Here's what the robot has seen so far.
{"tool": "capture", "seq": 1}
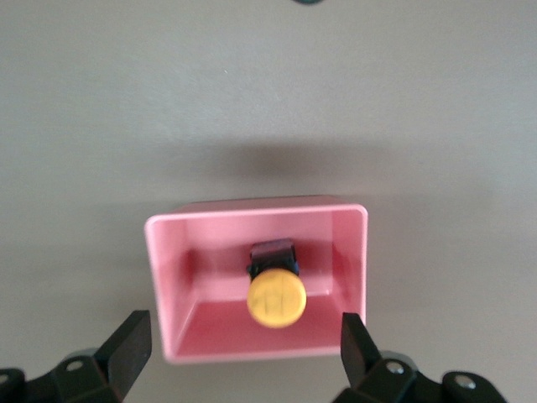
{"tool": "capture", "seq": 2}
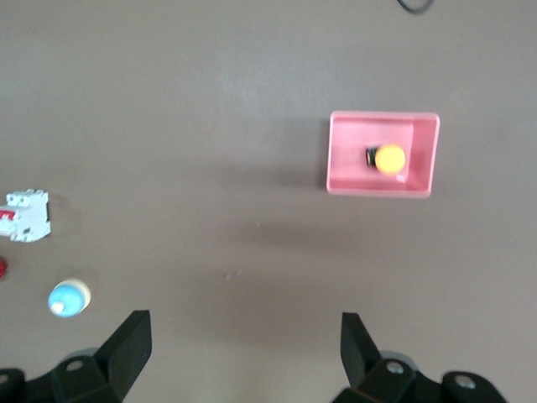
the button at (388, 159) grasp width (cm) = 4.1
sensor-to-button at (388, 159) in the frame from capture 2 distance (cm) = 43.2
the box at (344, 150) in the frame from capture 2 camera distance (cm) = 51.1
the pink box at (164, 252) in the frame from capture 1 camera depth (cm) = 22.7
